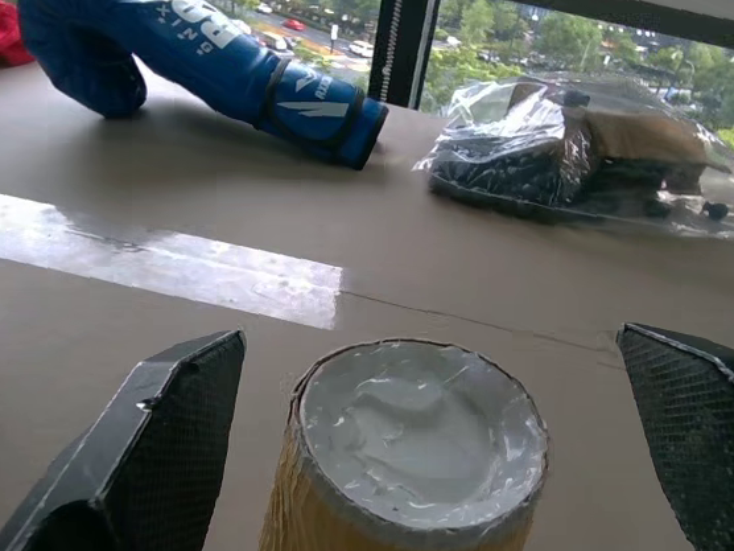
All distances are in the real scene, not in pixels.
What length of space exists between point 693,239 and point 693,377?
371mm

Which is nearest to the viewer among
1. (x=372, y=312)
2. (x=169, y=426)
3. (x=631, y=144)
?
(x=169, y=426)

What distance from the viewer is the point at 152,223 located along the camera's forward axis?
295mm

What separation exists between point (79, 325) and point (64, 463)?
7.11 inches

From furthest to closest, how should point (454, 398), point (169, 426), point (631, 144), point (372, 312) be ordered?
point (631, 144) → point (372, 312) → point (454, 398) → point (169, 426)

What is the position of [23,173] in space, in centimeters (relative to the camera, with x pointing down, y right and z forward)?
(-6.3, -21.1, 32.3)

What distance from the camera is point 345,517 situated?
3.13 inches

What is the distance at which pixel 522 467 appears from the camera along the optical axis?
8.5cm

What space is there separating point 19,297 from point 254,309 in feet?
0.331

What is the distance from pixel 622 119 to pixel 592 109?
0.097 ft

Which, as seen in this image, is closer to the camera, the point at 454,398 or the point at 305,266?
the point at 454,398

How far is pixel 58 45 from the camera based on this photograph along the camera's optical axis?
377mm

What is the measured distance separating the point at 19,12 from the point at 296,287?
0.297 metres

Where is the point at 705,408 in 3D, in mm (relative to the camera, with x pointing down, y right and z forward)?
(19, 49, 73)

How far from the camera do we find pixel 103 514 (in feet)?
0.184

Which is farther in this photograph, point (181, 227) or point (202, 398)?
point (181, 227)

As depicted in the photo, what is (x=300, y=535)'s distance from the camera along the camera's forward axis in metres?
0.089

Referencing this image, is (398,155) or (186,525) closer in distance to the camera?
(186,525)

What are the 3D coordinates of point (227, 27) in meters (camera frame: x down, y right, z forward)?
(-0.185, -0.104, 0.393)

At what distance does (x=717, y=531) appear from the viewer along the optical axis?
0.069 meters

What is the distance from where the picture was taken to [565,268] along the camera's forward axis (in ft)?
1.055

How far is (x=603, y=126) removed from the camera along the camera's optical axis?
0.408m
